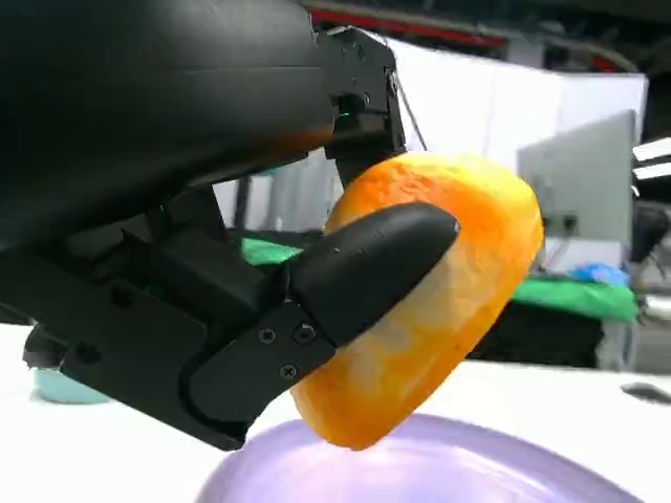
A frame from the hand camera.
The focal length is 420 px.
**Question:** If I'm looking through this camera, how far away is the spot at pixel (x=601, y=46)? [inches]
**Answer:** 113.9 inches

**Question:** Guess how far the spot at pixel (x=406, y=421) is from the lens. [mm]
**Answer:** 267 millimeters

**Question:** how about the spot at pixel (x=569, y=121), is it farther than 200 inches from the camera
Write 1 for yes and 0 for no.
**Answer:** 0

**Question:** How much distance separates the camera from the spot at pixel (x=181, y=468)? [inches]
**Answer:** 9.2 inches

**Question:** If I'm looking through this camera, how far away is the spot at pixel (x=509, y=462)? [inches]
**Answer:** 9.3 inches

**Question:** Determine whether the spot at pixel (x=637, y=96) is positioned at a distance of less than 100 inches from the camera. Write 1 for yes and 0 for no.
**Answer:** 1

